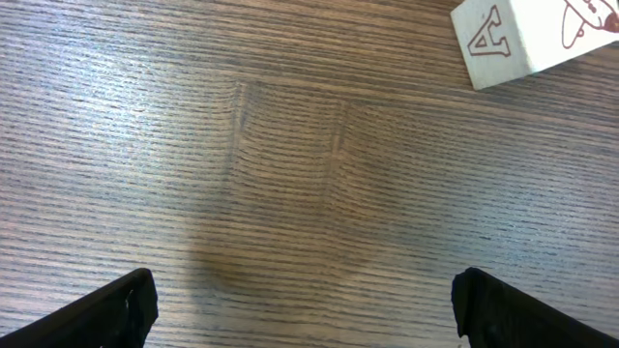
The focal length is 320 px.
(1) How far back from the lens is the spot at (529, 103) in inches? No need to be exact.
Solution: about 5 in
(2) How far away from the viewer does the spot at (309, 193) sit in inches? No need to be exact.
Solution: about 5 in
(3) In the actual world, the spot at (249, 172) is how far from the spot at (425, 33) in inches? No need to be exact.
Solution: about 3 in
